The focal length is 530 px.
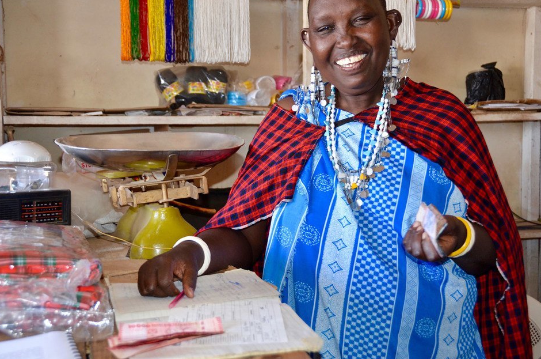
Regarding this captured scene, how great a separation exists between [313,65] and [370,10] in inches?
8.8

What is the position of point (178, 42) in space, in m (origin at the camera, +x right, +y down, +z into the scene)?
(-0.34, -0.50, 1.95)

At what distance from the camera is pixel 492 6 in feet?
8.29

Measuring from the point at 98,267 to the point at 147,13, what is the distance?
4.36ft

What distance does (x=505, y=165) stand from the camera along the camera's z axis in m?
2.67

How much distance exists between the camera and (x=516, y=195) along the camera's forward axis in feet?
8.78

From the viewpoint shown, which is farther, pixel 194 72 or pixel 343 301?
pixel 194 72

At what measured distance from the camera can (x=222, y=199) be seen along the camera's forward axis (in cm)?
238

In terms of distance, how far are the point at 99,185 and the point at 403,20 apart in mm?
1286

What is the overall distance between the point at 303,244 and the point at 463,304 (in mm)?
387

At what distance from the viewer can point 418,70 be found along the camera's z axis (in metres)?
2.54

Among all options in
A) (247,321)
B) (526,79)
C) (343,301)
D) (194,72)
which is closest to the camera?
(247,321)

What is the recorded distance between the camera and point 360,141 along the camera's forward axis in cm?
133

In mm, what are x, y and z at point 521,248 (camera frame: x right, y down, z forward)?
(623, 170, 1324)

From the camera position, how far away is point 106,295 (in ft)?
2.64

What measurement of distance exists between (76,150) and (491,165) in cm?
103

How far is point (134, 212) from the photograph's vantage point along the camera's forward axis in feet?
5.51

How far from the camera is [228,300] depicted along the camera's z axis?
0.81m

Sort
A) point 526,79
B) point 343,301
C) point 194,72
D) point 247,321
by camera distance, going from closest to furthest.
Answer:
point 247,321, point 343,301, point 194,72, point 526,79

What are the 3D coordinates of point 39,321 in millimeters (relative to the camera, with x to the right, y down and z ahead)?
(-309, 190, 714)

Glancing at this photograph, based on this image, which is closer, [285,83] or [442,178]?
[442,178]

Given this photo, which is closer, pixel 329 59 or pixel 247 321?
pixel 247 321

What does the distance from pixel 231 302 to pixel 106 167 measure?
743mm
